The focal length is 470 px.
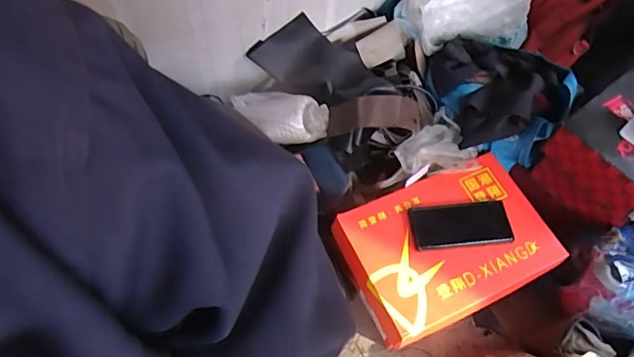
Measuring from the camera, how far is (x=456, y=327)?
78.9 cm

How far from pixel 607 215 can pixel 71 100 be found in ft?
2.67

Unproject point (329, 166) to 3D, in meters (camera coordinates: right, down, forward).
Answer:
(0.023, -0.023, 0.870)

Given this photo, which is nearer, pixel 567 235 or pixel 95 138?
pixel 95 138

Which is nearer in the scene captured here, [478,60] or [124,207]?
[124,207]

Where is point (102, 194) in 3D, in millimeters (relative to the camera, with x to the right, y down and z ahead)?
(-68, 5, 150)

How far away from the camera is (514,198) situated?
792 mm

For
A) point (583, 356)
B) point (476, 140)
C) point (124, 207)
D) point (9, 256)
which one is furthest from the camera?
point (476, 140)

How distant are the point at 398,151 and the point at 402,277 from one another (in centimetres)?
20.2

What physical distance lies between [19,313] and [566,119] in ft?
2.57

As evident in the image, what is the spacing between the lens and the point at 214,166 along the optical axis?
0.20 m

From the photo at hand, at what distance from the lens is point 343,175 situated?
0.81m

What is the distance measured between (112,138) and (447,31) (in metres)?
0.79

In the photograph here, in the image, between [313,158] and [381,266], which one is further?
[313,158]

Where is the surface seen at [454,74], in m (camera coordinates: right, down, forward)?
(0.229, -0.173, 0.788)

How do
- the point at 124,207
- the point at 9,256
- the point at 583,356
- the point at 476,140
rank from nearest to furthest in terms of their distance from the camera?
1. the point at 9,256
2. the point at 124,207
3. the point at 583,356
4. the point at 476,140

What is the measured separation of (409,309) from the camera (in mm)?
690

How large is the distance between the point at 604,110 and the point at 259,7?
565 mm

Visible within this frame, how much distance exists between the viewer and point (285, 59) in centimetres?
82.5

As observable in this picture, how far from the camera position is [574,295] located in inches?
29.54

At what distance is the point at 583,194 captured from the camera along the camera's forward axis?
0.77 meters

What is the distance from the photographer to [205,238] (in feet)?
0.61

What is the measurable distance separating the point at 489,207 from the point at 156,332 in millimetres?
629
